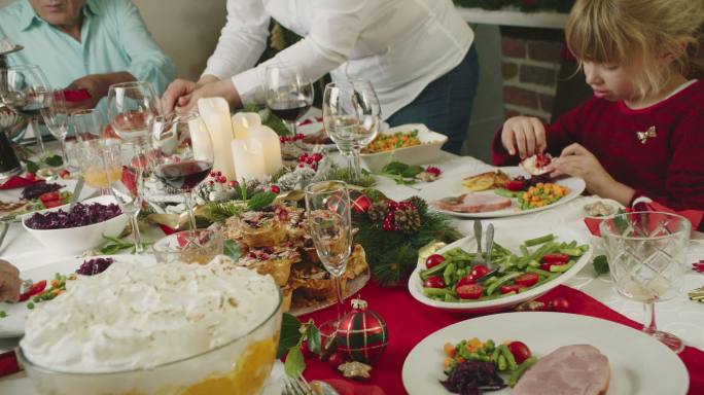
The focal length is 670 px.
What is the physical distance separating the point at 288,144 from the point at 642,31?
0.93m

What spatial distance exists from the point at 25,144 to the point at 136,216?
1374 millimetres

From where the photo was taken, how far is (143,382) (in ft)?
1.84

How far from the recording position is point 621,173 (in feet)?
5.88

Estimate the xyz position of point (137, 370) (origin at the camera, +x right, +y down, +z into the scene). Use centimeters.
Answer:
(-18, 14, 55)

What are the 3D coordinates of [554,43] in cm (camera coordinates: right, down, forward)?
(103, -79, 343)

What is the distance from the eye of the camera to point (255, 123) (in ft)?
5.66

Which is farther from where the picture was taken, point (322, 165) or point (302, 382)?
point (322, 165)

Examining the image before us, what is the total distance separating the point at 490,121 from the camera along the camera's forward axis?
4.31m

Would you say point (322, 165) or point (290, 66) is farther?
point (290, 66)

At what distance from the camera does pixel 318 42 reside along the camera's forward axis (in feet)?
6.89

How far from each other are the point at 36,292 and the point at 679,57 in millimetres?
1514

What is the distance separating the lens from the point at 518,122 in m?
1.85

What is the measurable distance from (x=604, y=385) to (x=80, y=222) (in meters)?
1.07

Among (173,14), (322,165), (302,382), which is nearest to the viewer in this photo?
(302,382)

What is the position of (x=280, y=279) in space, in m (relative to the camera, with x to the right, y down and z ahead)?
(-0.11, 0.12, 1.00)

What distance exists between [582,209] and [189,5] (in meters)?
3.62

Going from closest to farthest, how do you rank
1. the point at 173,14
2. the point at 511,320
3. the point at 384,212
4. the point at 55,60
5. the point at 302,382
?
1. the point at 302,382
2. the point at 511,320
3. the point at 384,212
4. the point at 55,60
5. the point at 173,14

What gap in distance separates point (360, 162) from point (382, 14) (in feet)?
2.19

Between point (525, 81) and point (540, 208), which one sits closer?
point (540, 208)

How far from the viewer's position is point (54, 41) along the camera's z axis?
3400 mm

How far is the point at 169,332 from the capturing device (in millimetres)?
570

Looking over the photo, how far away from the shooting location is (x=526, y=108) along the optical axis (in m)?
3.81
